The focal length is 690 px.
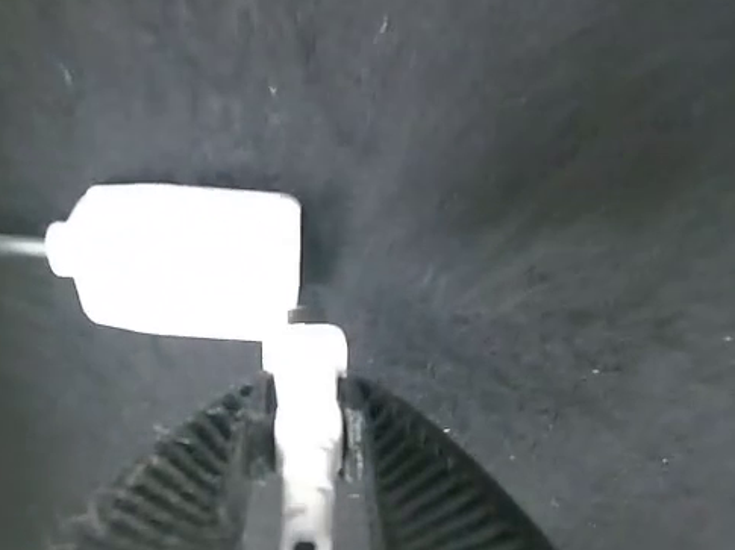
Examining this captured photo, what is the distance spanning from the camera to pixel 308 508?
11.7 centimetres

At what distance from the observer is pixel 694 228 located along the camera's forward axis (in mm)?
157

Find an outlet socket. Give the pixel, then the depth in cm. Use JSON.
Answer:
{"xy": [187, 258], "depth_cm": 14.6}

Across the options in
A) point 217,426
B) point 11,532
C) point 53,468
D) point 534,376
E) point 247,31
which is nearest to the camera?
point 217,426

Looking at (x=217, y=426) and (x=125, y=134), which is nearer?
(x=217, y=426)

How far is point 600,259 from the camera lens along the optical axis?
16.2 centimetres

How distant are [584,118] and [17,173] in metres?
0.12

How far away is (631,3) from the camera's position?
0.13 m

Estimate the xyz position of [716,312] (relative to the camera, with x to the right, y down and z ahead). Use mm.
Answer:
(85, 9, 171)

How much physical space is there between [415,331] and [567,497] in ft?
0.28

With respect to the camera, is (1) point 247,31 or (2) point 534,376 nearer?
(1) point 247,31

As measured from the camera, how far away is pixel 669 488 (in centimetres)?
21.3

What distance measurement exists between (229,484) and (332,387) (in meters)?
0.03

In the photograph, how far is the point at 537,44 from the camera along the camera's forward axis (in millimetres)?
133

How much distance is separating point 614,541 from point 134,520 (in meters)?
0.19

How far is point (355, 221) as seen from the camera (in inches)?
6.22

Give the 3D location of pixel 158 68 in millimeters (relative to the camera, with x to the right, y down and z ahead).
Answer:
(-41, -41, 137)

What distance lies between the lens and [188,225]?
5.76 inches
